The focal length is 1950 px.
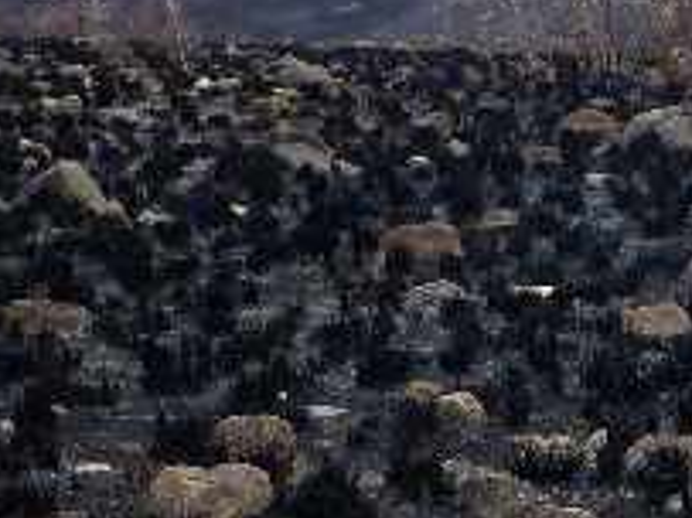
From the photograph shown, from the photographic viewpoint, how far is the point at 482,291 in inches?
522

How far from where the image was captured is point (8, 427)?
10.1m

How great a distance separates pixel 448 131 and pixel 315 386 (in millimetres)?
11275

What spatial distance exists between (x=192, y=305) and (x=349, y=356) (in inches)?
65.4

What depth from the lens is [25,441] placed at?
9.52 metres

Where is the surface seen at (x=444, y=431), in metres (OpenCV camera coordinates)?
(0.51, 0.87, 9.92)

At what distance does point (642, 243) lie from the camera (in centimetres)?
1536

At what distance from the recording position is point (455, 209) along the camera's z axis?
54.1 feet

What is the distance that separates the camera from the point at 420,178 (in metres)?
18.5

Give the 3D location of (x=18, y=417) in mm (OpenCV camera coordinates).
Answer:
(-1544, 771, 9904)

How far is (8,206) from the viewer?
16.2m

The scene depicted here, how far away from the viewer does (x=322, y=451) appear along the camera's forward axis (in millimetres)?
9564

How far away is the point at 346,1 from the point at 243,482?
50985mm

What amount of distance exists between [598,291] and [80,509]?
522 centimetres

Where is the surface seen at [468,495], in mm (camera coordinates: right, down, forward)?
(543, 1038, 8567)

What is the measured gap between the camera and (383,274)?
14.1 meters

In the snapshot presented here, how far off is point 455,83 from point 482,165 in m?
7.33

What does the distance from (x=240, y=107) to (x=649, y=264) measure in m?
9.67
